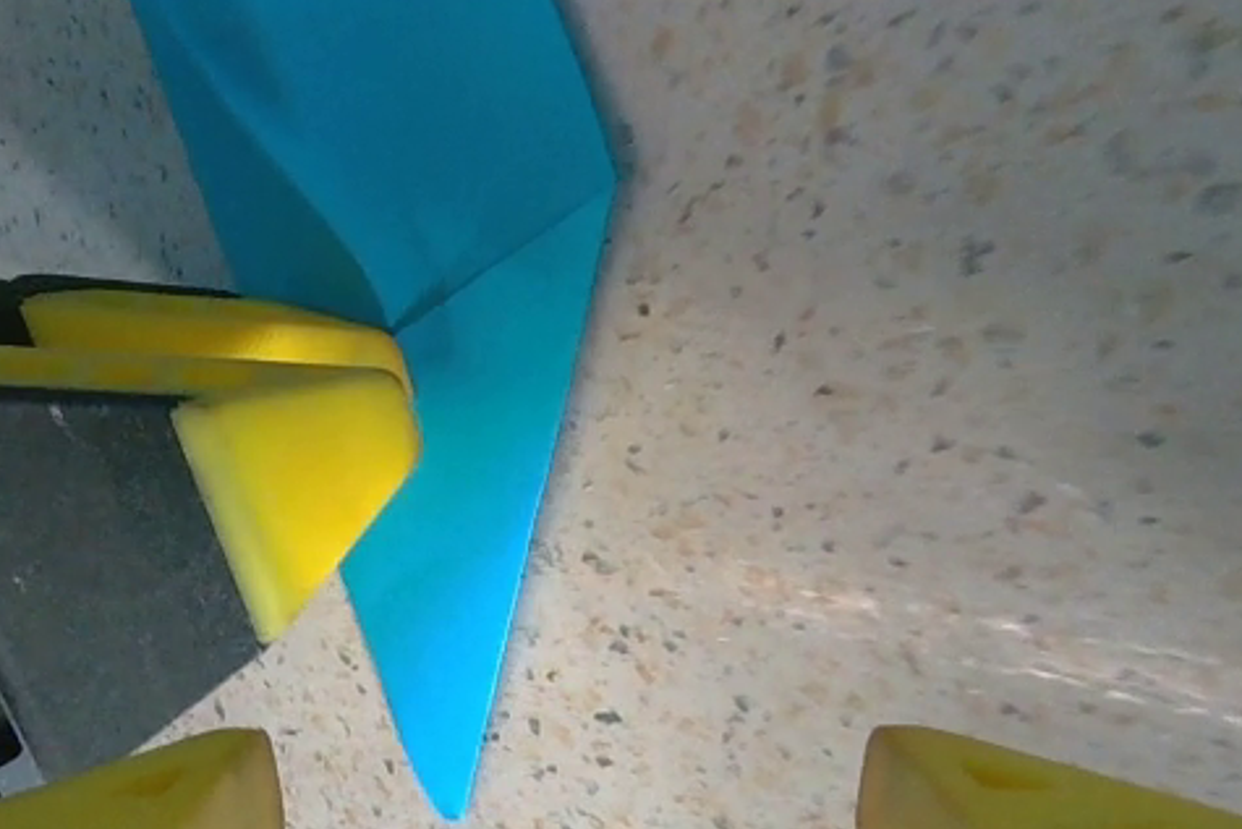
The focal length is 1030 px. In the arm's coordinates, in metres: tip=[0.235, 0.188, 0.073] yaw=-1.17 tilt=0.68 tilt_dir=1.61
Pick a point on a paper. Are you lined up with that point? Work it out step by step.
Paper: at (367, 50)
Where the gripper would land if it went straight down: (845, 559)
Offset right in the image ≈ -0.087 m
Offset up in the image ≈ 0.073 m
Image right, in the arm's axes = (cos(yaw), sin(yaw)) = (cos(-1.17), sin(-1.17)) = (0.390, -0.921)
Image up, in the arm's axes = (-sin(yaw), cos(yaw)) = (0.921, 0.390)
Move = offset right × image right + offset up × image up = -0.087 × (0.390, -0.921) + 0.073 × (0.921, 0.390) = (0.033, 0.109) m
New position = tip + move = (0.235, 0.188) + (0.033, 0.109) = (0.268, 0.297) m
Length of the move = √(0.033² + 0.109²) = 0.114 m
Lined up (within 0.02 m)? 0.114 ≥ 0.02, so no
